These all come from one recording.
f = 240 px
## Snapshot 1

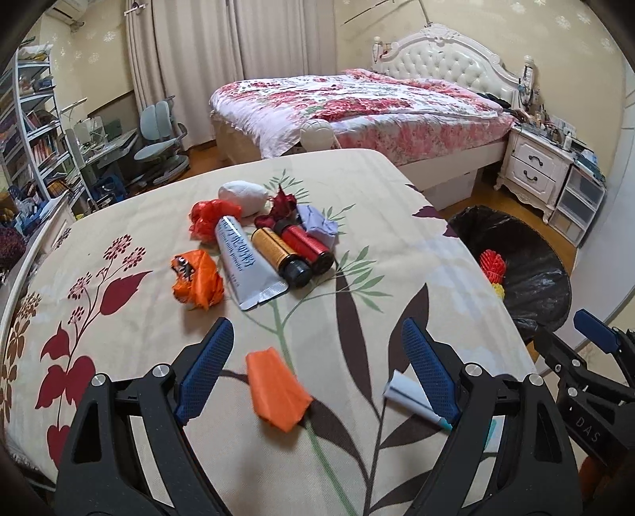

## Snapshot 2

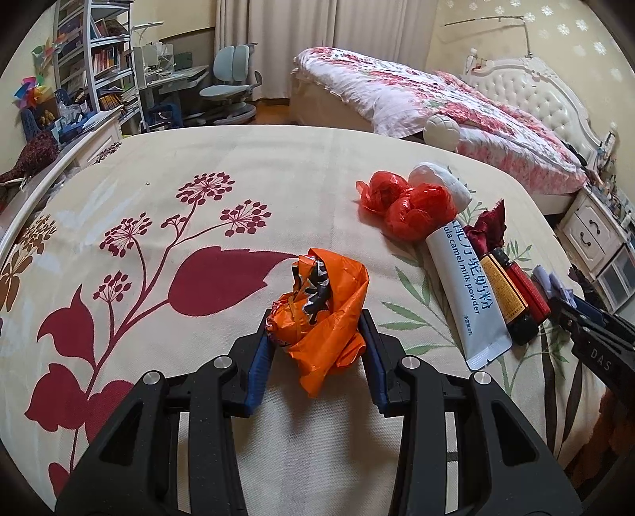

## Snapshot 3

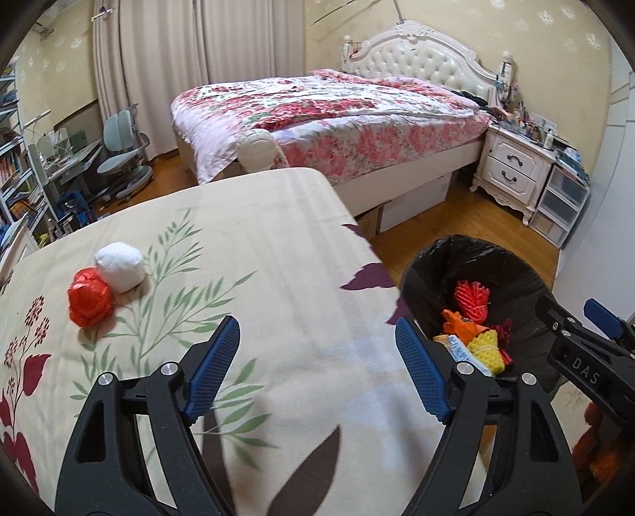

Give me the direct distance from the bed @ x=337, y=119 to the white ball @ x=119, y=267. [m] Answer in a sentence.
The distance is about 0.66m.
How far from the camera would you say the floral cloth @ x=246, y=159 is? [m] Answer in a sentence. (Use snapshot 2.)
The camera is 0.24m from the floral cloth @ x=246, y=159.
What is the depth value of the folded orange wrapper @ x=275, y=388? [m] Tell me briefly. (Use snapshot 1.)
Roughly 0.13m from the viewpoint.
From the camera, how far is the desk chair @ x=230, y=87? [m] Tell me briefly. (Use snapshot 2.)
Roughly 1.71m.
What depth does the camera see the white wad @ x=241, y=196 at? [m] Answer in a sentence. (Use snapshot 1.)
The depth is 0.26m.
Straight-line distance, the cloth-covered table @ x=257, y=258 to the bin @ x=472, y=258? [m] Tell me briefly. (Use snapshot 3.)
About 0.31m apart.
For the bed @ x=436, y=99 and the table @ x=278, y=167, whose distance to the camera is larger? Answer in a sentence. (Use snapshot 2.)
The bed, it's more distant.
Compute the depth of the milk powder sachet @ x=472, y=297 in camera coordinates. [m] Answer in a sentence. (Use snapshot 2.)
The depth is 0.12m.
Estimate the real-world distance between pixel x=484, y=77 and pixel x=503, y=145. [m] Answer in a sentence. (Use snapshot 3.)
The distance is about 0.69m.
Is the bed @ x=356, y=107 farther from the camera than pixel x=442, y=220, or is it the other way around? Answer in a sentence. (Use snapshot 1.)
The bed @ x=356, y=107 is more distant.
